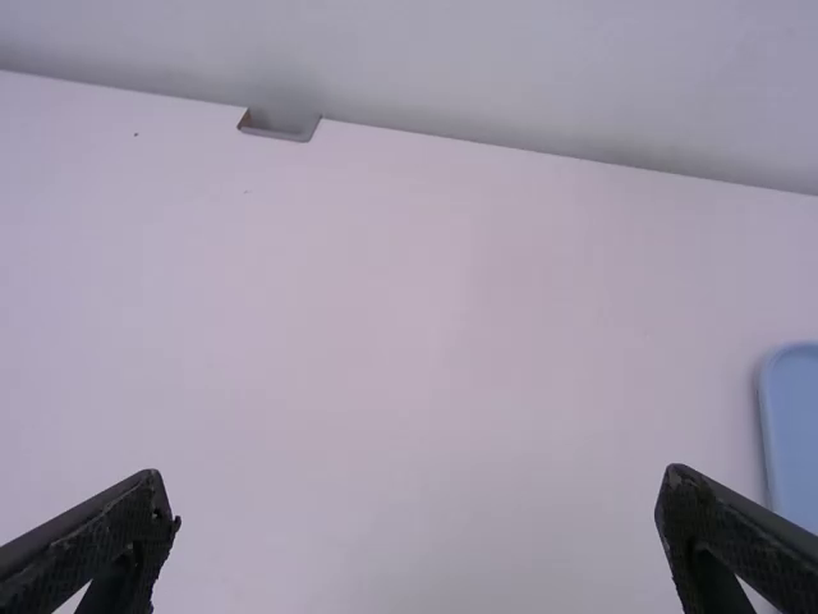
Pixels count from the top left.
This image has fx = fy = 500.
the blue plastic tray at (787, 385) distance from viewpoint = 288 millimeters
